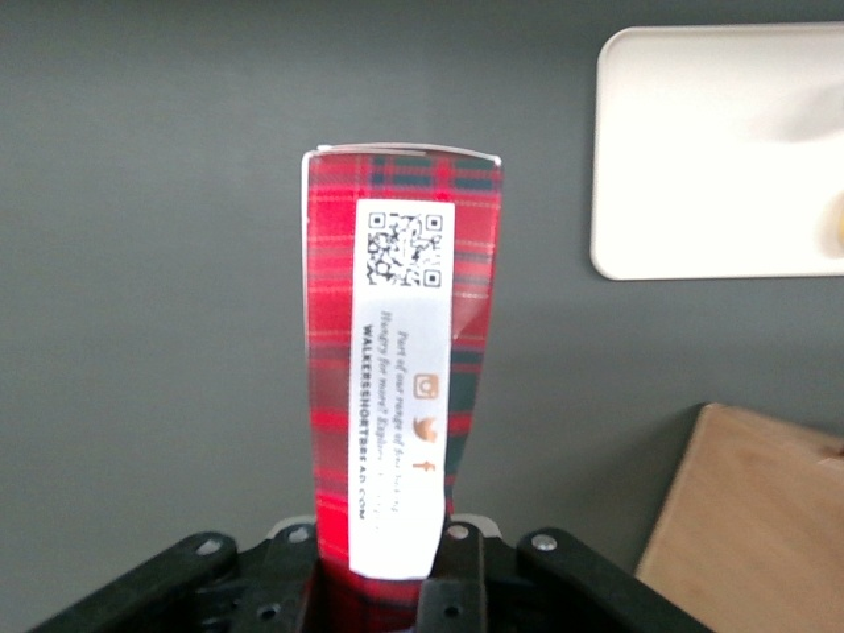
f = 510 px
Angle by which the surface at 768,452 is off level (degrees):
90
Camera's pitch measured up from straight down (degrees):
10
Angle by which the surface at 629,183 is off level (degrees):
1
